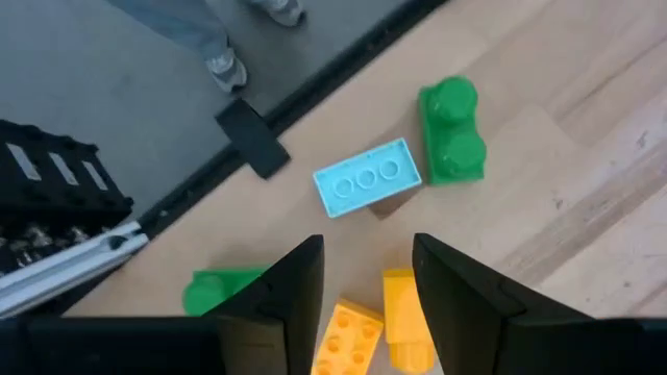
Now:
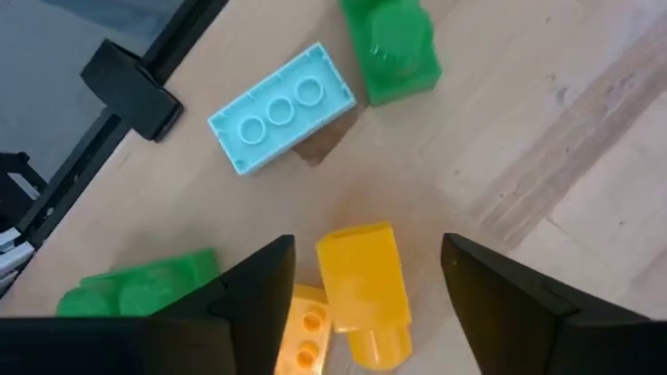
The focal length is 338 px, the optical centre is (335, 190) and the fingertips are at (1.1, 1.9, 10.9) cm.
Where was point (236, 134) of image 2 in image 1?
[331, 188]
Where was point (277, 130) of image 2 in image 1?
[362, 191]
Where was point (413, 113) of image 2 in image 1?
[456, 196]
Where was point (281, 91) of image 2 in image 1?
[370, 165]
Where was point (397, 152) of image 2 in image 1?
[441, 222]
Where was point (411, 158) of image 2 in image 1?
[450, 227]
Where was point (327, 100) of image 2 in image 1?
[401, 178]
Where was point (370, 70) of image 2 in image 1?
[435, 164]
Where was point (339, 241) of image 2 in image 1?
[397, 279]
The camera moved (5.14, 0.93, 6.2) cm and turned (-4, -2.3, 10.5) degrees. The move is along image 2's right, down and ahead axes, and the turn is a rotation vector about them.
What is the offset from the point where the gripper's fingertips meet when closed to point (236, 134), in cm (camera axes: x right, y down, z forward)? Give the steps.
Same point in image 1: (331, 188)
Lens distortion: small
Corrected for the turn = (331, 188) rotated by (4, 2.3, -10.5) degrees = (342, 164)
Shift in x = 342 - 236 = 106 px
Pixels from centre = 342 - 335 = 7 px
Depth = (focal length * move right - pixels from centre * move ahead) / shift = (338 * 5.14 - 7 * 6.2) / 106 = (1737.32 - 43.4) / 106 = 1693.92 / 106 = 16.0 cm
Right of the camera = (x - centre x) * depth / focal length = (236 - 335) * 16.0 / 338 = -4.7 cm
Down from the camera = (y - centre y) * depth / focal length = (134 - 190) * 16.0 / 338 = -2.7 cm
Offset = (right, down, depth) - fingertips = (-4.7, -2.7, 16.0) - (1.1, 1.9, 10.9) = (-5.8, -4.6, 5.1) cm
Between the fingers? no
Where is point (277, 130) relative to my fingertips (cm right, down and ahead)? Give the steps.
Same point in image 1: (362, 191)
Lens distortion: small
Corrected for the turn = (362, 191) rotated by (4, 2.3, -10.5) degrees = (373, 161)
Shift in x = 373 - 277 = 96 px
Pixels from centre = 373 - 335 = 38 px
Depth = (focal length * move right - pixels from centre * move ahead) / shift = (338 * 5.14 - 38 * 6.2) / 96 = (1737.32 - 235.6) / 96 = 1501.72 / 96 = 15.6 cm
Right of the camera = (x - centre x) * depth / focal length = (277 - 335) * 15.6 / 338 = -2.7 cm
Down from the camera = (y - centre y) * depth / focal length = (130 - 190) * 15.6 / 338 = -2.8 cm
Offset = (right, down, depth) - fingertips = (-2.7, -2.8, 15.6) - (1.1, 1.9, 10.9) = (-3.8, -4.7, 4.7) cm
Between the fingers? no
